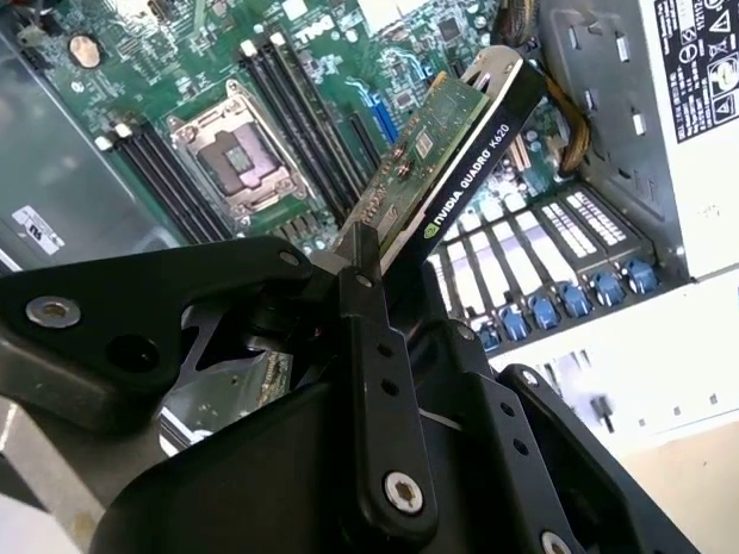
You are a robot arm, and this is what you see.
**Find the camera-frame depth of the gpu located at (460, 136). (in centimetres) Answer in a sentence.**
From the lens, the gpu located at (460, 136) is about 12.4 cm away.

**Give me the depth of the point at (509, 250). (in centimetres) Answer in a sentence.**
The estimated depth of the point at (509, 250) from the camera is 35.5 cm.

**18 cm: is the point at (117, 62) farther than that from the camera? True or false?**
True

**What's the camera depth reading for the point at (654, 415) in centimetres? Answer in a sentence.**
In camera coordinates, the point at (654, 415) has a depth of 54.8 cm.

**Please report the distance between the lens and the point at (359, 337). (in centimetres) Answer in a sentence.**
Looking through the camera, the point at (359, 337) is about 8.9 cm away.

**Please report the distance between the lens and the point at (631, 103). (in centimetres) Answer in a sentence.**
Measured from the camera, the point at (631, 103) is 24.0 cm away.

